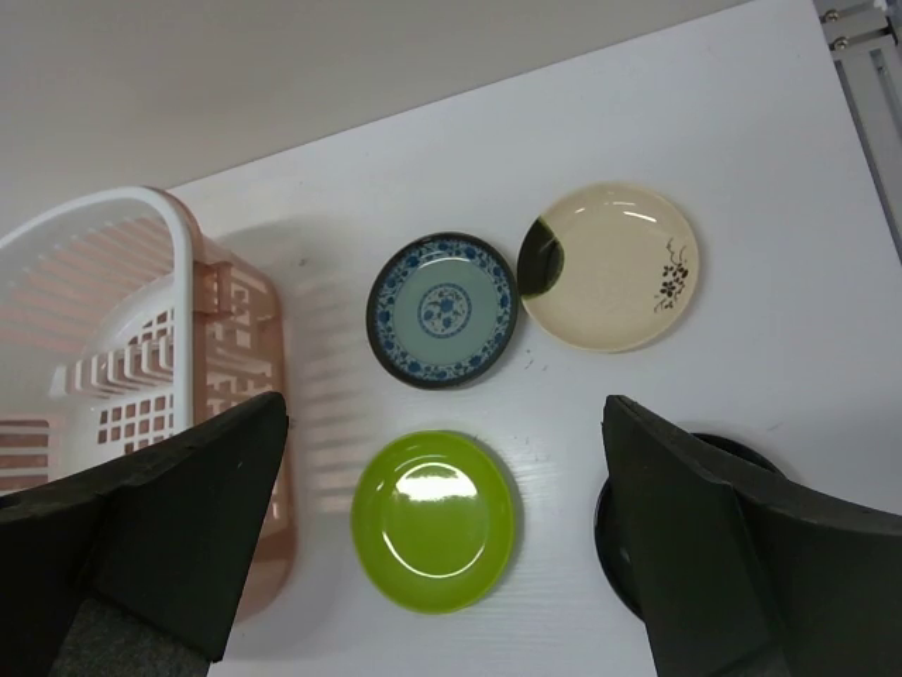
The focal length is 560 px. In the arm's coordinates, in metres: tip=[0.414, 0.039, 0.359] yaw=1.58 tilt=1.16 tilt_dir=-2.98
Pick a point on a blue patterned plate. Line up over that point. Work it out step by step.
Blue patterned plate: at (443, 310)
Going straight down, the gripper lands at: (598, 459)
Gap right in the image ≈ -0.135 m
Gap up in the image ≈ 0.138 m
Image right, in the arm's axes = (cos(yaw), sin(yaw)) = (cos(1.58), sin(1.58)) = (-0.009, 1.000)
Image up, in the arm's axes = (-sin(yaw), cos(yaw)) = (-1.000, -0.009)
Move = gap right × image right + gap up × image up = -0.135 × (-0.009, 1.000) + 0.138 × (-1.000, -0.009) = (-0.137, -0.136) m
New position = tip + move = (0.414, 0.039) + (-0.137, -0.136) = (0.277, -0.097) m
Distance to move = √((-0.137)² + (-0.136)²) = 0.193 m
Lined up already (within 0.02 m)? 0.193 ≥ 0.02, so no
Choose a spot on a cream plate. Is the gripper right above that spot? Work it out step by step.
Cream plate: at (612, 268)
Going straight down, the gripper lands at: (598, 459)
Gap right in the image ≈ 0.021 m
Gap up in the image ≈ 0.162 m
Image right, in the arm's axes = (cos(yaw), sin(yaw)) = (cos(1.58), sin(1.58)) = (-0.009, 1.000)
Image up, in the arm's axes = (-sin(yaw), cos(yaw)) = (-1.000, -0.009)
Move = gap right × image right + gap up × image up = 0.021 × (-0.009, 1.000) + 0.162 × (-1.000, -0.009) = (-0.162, 0.020) m
New position = tip + move = (0.414, 0.039) + (-0.162, 0.020) = (0.252, 0.059) m
Distance to move = √((-0.162)² + 0.020²) = 0.163 m
Lined up (within 0.02 m)? 0.163 ≥ 0.02, so no
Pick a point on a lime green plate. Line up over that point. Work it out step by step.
Lime green plate: at (434, 519)
Going straight down, the gripper lands at: (598, 459)
Gap right in the image ≈ -0.141 m
Gap up in the image ≈ -0.050 m
Image right, in the arm's axes = (cos(yaw), sin(yaw)) = (cos(1.58), sin(1.58)) = (-0.009, 1.000)
Image up, in the arm's axes = (-sin(yaw), cos(yaw)) = (-1.000, -0.009)
Move = gap right × image right + gap up × image up = -0.141 × (-0.009, 1.000) + (-0.050) × (-1.000, -0.009) = (0.051, -0.141) m
New position = tip + move = (0.414, 0.039) + (0.051, -0.141) = (0.465, -0.102) m
Distance to move = √(0.051² + (-0.141)²) = 0.150 m
Lined up already (within 0.02 m)? 0.150 ≥ 0.02, so no
